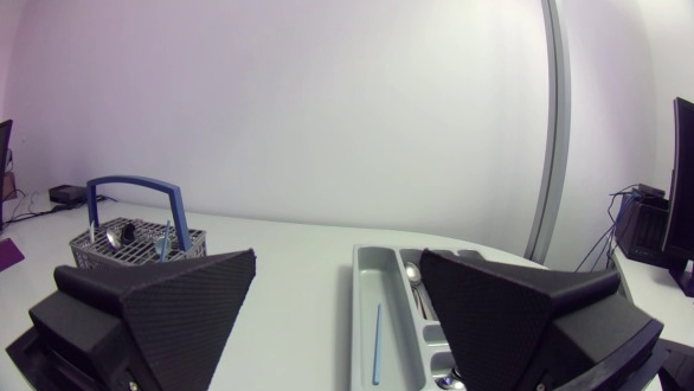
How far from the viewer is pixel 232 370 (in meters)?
0.26

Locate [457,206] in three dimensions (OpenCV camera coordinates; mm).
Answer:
(360, 38, 825)

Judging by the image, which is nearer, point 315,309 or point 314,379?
point 314,379

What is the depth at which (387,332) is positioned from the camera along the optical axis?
1.203 ft

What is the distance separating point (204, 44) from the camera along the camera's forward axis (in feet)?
2.25

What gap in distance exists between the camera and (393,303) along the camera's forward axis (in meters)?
0.44

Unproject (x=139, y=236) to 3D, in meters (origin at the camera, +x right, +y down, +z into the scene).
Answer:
(-0.324, 0.067, 0.326)

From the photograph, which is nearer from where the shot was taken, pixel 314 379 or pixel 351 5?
pixel 314 379

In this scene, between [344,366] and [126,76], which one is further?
[126,76]

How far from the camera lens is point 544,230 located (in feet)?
1.93

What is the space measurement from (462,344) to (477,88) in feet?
2.81

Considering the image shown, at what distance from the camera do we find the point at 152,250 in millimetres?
297

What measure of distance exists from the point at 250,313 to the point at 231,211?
51.0cm

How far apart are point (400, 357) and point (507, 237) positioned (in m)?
0.75

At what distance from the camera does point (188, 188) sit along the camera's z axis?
2.636 ft

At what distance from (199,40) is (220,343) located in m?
0.94

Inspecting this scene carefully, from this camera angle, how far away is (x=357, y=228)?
811 mm
